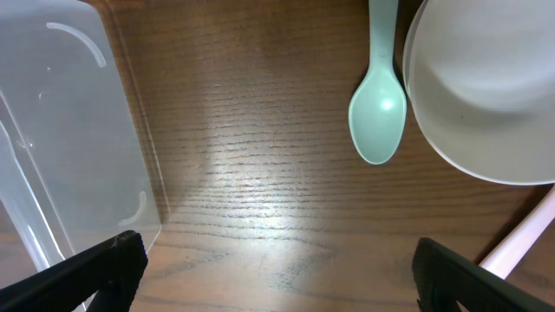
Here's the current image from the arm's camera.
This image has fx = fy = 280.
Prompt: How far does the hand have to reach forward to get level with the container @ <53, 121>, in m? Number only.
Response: 0.113

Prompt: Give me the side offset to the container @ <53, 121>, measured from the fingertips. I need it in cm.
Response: 15.5 left

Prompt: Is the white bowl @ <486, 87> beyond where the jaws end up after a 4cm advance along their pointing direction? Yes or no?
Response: yes

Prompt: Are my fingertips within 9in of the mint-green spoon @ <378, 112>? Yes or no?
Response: yes

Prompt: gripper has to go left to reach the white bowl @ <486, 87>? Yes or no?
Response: no

